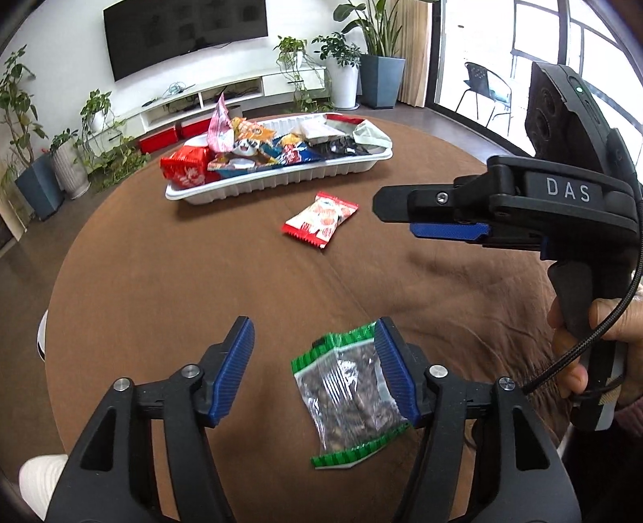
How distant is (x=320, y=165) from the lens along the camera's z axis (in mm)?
266

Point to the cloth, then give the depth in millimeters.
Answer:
(375, 269), 205 millimeters

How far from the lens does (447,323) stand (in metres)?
0.169

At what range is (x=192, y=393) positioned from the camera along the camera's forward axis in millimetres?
62

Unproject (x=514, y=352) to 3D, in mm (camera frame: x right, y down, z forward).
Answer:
(155, 73, 145)

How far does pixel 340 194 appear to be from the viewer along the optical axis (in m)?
0.277

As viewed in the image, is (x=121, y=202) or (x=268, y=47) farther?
(x=268, y=47)

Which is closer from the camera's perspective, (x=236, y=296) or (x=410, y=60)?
(x=236, y=296)

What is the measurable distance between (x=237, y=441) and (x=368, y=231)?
0.207 m

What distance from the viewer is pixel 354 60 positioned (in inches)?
61.19

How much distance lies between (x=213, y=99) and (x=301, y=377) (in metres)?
2.131

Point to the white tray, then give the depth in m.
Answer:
(281, 181), 0.281 m

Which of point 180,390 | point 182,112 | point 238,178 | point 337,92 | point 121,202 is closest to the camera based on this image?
point 180,390

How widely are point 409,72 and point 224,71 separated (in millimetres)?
1718

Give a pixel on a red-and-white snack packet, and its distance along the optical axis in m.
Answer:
(321, 220), 0.239 m

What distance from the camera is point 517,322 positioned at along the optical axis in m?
0.162

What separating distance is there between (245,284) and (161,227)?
153 mm

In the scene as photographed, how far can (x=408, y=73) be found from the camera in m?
1.819

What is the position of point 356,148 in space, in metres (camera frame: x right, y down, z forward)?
(0.044, -0.139, 0.284)

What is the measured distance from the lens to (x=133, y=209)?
28.7cm

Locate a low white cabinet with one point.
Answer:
(208, 96)
